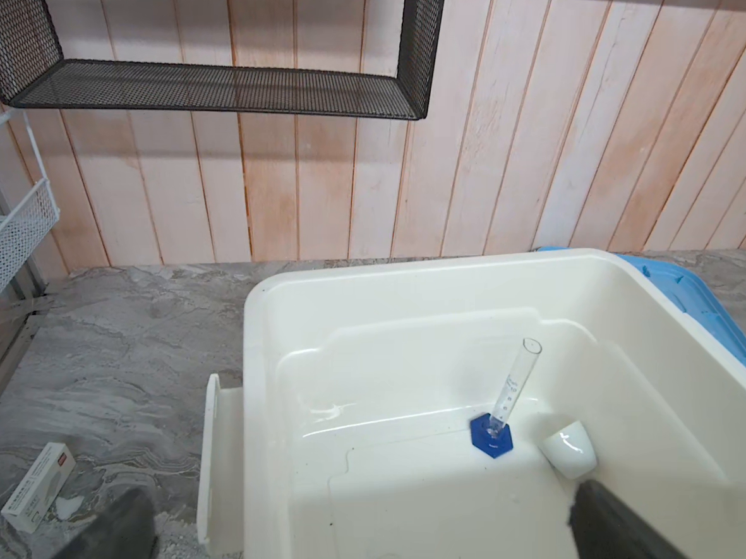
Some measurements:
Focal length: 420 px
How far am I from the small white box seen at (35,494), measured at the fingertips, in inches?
14.5 in
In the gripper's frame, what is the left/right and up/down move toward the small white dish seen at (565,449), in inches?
right 7.5 in / down 8.9 in
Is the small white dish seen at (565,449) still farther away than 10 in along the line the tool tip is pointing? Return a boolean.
false
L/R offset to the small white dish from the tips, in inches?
right 7.5 in
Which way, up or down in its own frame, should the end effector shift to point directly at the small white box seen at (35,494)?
down
